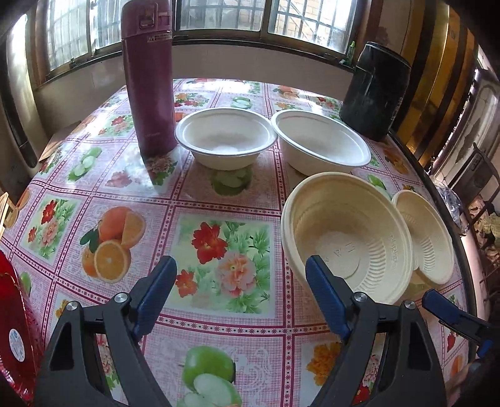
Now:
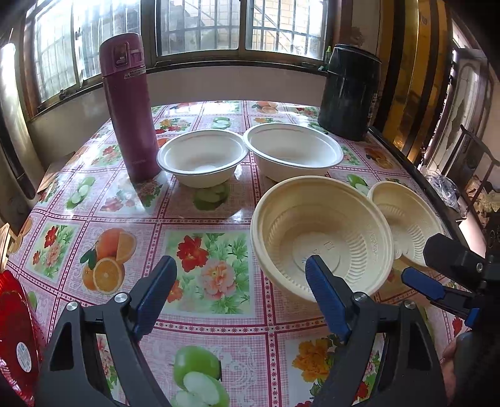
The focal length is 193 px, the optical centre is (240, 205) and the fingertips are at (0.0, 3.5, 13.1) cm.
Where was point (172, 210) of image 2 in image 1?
[187, 192]
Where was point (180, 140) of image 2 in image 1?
[201, 115]
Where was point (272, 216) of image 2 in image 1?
[299, 210]
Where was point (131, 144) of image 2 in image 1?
[146, 114]
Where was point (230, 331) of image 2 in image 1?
[247, 332]
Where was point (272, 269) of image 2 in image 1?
[301, 267]
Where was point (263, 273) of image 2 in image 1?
[285, 270]
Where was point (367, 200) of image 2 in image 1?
[392, 205]
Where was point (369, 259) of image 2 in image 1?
[388, 266]
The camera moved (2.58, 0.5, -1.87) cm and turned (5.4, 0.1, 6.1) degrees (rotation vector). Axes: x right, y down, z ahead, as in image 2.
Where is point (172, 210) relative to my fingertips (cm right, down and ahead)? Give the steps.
Match in image 1: (187, 192)
Lens distortion: too large to triangulate
Depth by eye ≈ 23.8 cm
Right of the camera ≈ -8.8 cm
Down from the camera ≈ 0.7 cm
From the fingertips = (right, down, depth) - fingertips = (-8.8, 0.7, 23.8) - (0.0, 3.5, 13.1) = (-8.8, -2.8, 10.7) cm
Is that point where the fingertips would close? no
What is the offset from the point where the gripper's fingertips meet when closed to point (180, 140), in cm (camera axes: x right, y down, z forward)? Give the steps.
Match in image 1: (201, 115)
Lens distortion: too large to triangulate
Depth by eye ≈ 29.1 cm
Right of the camera ≈ -9.8 cm
Down from the camera ≈ -10.6 cm
From the fingertips = (right, down, depth) - fingertips = (-9.8, -10.6, 29.1) - (0.0, 3.5, 13.1) = (-9.8, -14.1, 16.0) cm
Is that point where the fingertips would close? no
